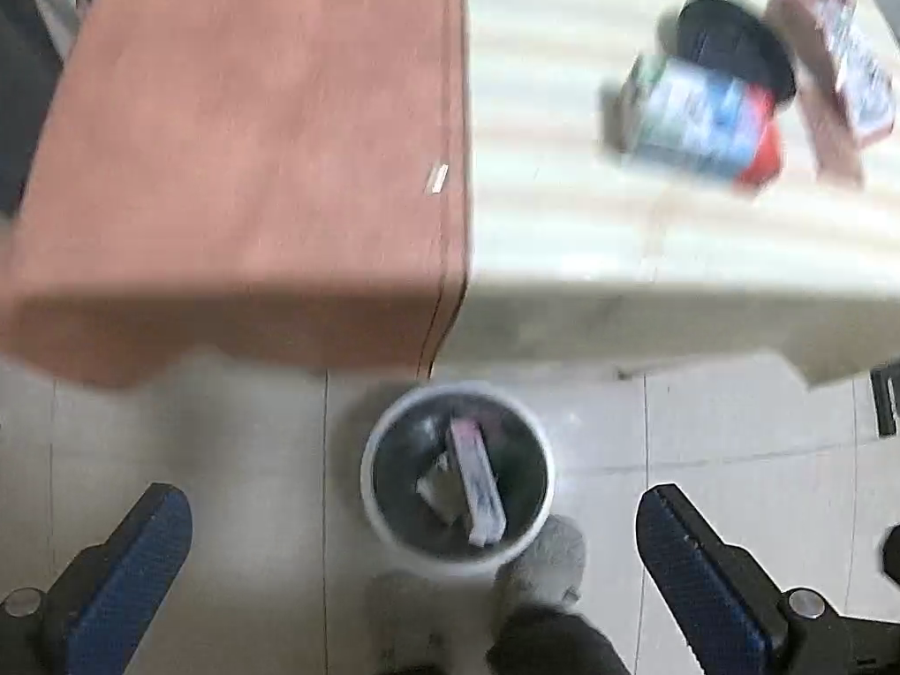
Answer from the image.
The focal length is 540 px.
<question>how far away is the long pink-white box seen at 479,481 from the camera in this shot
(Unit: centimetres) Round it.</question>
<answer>70 cm.</answer>
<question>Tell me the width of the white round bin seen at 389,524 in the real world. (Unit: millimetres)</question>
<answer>Close to 240 mm.</answer>
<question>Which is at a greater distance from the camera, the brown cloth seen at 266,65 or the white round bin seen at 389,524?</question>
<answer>The white round bin, it's more distant.</answer>
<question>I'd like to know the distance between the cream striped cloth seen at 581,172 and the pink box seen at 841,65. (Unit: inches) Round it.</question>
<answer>Somewhere around 9 in.</answer>
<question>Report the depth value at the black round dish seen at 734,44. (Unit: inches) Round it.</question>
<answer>The depth is 10 in.</answer>
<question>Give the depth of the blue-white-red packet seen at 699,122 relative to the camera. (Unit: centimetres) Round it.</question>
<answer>It's roughly 23 cm from the lens.</answer>
